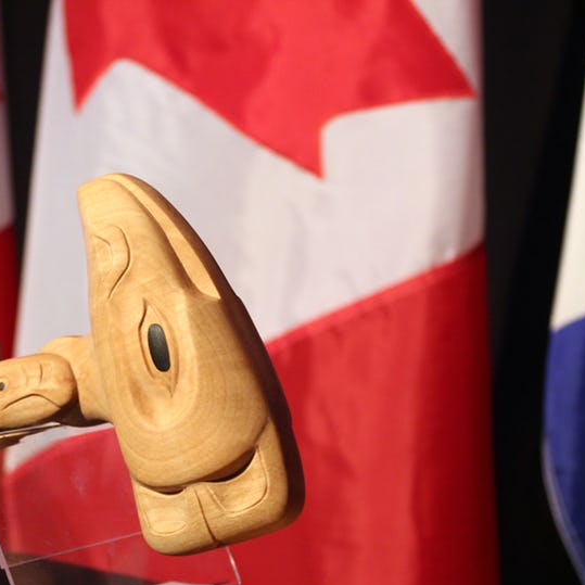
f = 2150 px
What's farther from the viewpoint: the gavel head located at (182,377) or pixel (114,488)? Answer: pixel (114,488)
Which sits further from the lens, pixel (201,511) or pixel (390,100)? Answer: pixel (390,100)
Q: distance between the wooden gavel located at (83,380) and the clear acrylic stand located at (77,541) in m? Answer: 0.074
